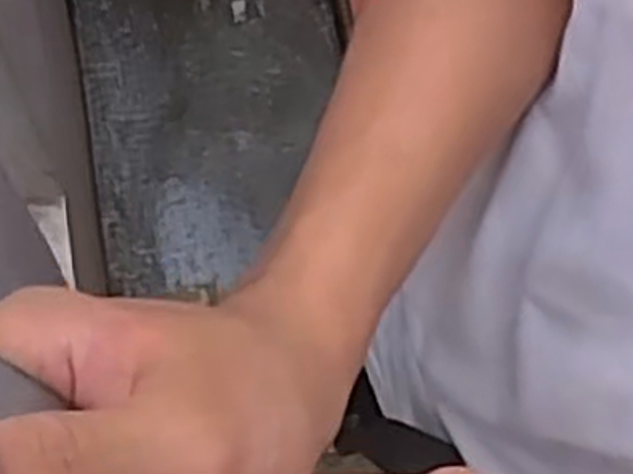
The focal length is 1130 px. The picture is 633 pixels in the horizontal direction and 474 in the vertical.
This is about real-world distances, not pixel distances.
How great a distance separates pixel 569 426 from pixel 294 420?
201 millimetres

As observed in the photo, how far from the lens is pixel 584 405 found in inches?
17.22

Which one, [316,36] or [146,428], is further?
[316,36]

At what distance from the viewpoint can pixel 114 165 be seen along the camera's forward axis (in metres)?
1.614

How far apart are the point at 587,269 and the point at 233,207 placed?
1262 millimetres

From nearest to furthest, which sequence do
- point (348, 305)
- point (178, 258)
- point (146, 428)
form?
point (146, 428)
point (348, 305)
point (178, 258)

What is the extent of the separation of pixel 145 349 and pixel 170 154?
140.3 cm

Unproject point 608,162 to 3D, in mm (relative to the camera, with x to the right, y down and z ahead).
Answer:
(86, -23, 353)

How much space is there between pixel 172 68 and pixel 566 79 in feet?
4.365

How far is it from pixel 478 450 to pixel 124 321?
28.1cm

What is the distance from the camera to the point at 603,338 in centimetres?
41.0

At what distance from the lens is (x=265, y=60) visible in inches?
67.12

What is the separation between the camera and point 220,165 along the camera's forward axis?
1.648 m

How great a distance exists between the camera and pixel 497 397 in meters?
0.478

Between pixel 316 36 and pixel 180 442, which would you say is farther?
pixel 316 36

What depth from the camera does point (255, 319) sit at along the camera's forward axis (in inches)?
11.10

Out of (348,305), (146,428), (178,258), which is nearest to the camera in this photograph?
(146,428)

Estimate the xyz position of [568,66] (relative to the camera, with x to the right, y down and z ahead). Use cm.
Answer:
(8.5, -5.9, 40.1)

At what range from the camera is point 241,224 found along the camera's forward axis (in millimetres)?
1628

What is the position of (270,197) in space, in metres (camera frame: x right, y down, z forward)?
(-0.069, -0.057, 1.642)

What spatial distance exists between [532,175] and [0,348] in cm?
23.9

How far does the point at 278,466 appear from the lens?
10.47 inches
